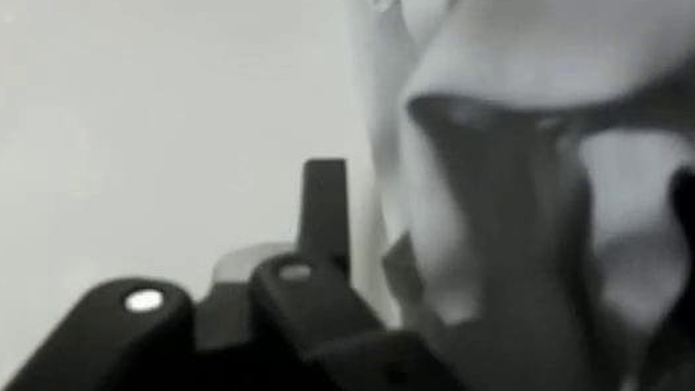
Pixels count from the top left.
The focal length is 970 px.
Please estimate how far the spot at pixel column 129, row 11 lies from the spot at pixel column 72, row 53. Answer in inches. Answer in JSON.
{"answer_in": 0.7}
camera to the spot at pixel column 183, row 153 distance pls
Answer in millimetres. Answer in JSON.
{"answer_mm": 220}
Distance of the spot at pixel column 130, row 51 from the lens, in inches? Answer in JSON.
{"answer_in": 8.3}
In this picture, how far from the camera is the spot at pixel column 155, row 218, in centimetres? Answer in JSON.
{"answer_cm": 23.2}
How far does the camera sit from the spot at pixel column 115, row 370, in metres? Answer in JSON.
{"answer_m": 0.102}
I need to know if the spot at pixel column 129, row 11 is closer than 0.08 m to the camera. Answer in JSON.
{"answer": false}
